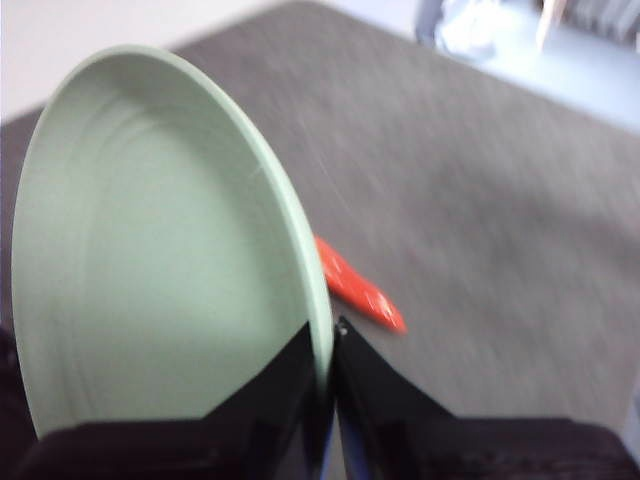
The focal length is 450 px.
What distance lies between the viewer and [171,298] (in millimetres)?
184

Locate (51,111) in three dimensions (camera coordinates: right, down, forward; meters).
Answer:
(-0.115, -0.054, 0.191)

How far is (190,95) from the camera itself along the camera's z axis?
6.20 inches

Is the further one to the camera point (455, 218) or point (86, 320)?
point (455, 218)

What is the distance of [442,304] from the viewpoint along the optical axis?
0.471 metres

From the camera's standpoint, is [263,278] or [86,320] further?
[86,320]

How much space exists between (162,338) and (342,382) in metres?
0.111

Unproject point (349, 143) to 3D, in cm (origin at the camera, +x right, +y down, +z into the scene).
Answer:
(3.0, -13.3, 62.1)

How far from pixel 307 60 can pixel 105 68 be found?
2.058 ft

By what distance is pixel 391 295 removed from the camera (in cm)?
47.2

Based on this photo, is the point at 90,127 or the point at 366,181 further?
the point at 366,181

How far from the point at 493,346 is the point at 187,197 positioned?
14.34 inches

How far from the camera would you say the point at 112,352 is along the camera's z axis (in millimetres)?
204

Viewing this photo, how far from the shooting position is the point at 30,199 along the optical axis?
20.9 cm

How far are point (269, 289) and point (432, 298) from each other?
0.344 m

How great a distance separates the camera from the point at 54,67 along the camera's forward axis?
24.60 inches

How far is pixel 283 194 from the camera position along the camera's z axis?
0.369 feet

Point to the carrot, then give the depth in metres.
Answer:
[354,287], 0.445 metres
